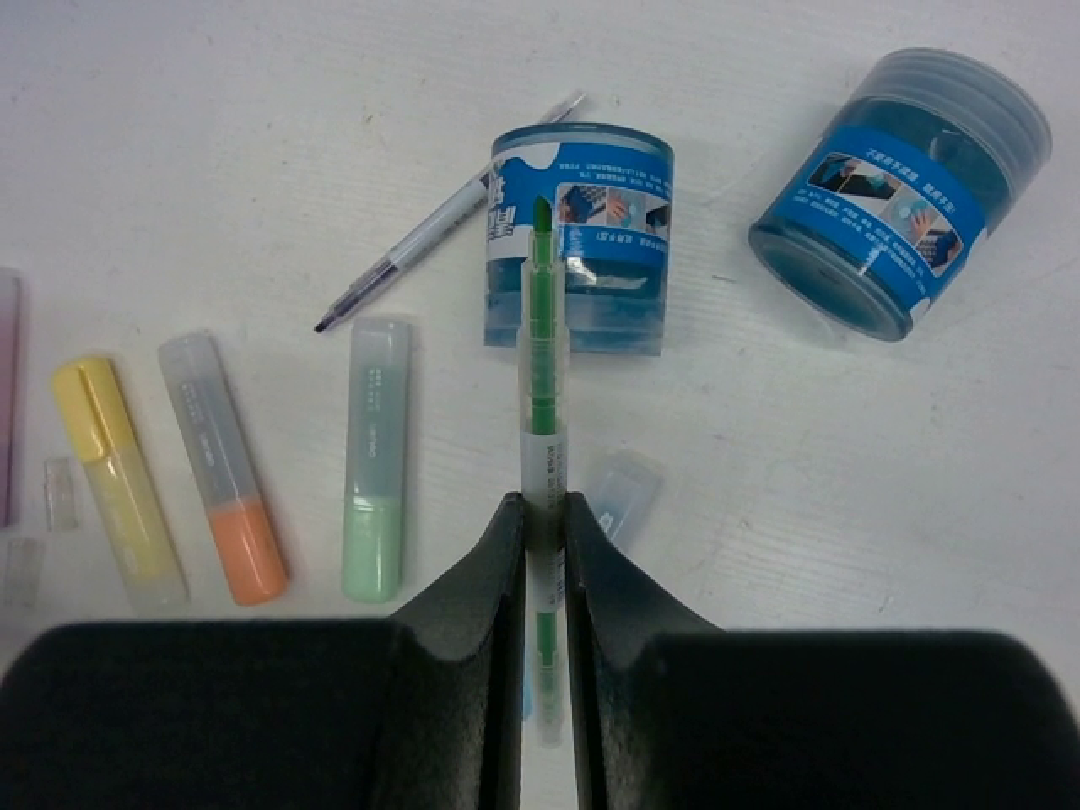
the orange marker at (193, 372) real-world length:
12 centimeters
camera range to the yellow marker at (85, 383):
28 centimeters
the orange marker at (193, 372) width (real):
2 centimeters
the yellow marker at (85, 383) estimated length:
12 centimeters
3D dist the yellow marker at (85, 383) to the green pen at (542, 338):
25 centimeters
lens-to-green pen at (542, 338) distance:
12 centimeters
